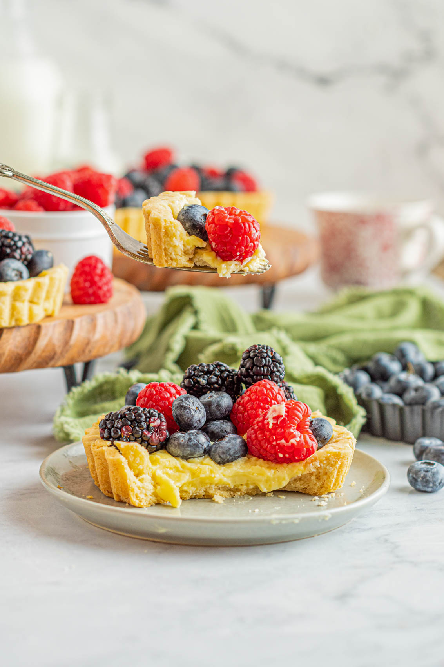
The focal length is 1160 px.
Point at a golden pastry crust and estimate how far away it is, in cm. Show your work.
Position in the image: (208, 475)
Endpoints: (92, 473), (348, 469)
Size in the image = √((348 - 92)² + (473 - 469)²) = 256 px
True size ≈ 11.0 cm
Distance from the camera = focal length × true size / size in the image = 1160 × 11.0 / 256 = 49.8 cm
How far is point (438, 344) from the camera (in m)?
0.714
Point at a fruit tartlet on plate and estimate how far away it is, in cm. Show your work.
Position in the image: (216, 437)
Endpoints: (84, 447), (350, 433)
Size in the image = √((350 - 84)² + (447 - 433)²) = 266 px
True size ≈ 11.6 cm
Distance from the camera = focal length × true size / size in the image = 1160 × 11.6 / 266 = 50.6 cm
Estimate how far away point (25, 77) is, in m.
0.994
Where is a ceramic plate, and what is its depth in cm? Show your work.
Position in the image: (213, 514)
Endpoints: (48, 490), (370, 506)
Size in the image = √((370 - 48)² + (506 - 490)²) = 322 px
True size ≈ 13.4 cm
Distance from the camera = focal length × true size / size in the image = 1160 × 13.4 / 322 = 48.3 cm
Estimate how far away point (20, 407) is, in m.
0.688
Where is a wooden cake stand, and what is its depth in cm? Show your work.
Position in the image: (274, 246)
Endpoints: (115, 275), (316, 255)
Size in the image = √((316 - 115)² + (275 - 255)²) = 202 px
True size ≈ 14.5 cm
Distance from the camera = focal length × true size / size in the image = 1160 × 14.5 / 202 = 83.3 cm
